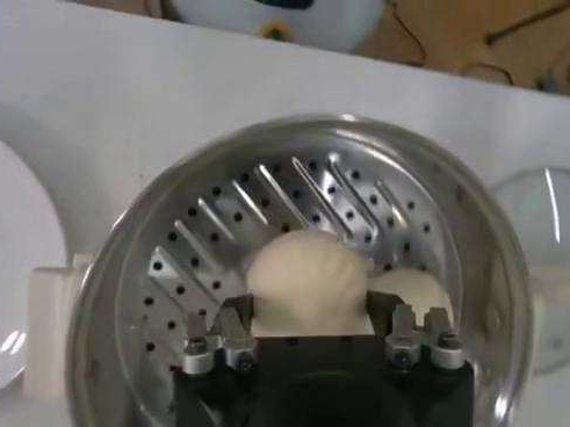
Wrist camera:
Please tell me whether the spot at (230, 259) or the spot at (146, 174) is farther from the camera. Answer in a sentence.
The spot at (146, 174) is more distant.
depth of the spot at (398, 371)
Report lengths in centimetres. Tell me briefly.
14.2 cm from the camera.
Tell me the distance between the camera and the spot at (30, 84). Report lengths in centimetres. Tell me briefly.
Maybe 38.8 cm.
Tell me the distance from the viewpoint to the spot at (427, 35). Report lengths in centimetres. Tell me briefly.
About 119.4 cm.
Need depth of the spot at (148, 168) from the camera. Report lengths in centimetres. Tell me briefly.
41.6 cm.
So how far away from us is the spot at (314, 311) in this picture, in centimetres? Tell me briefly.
Somewhere near 21.2 cm.
